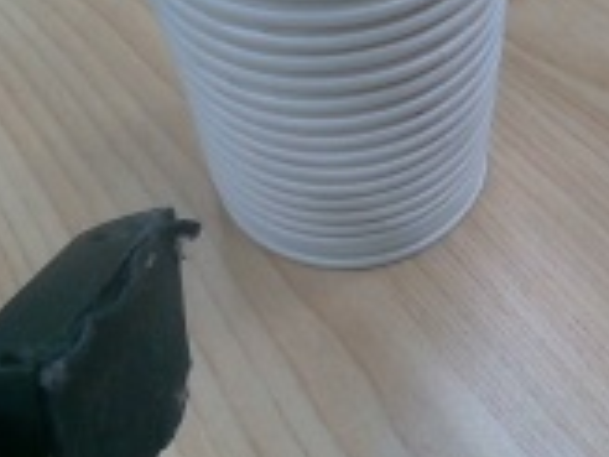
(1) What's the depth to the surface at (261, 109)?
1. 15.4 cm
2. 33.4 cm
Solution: 1.
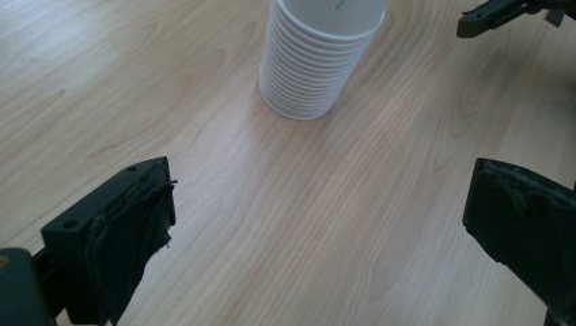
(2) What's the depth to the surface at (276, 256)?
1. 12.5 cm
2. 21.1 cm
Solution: 2.
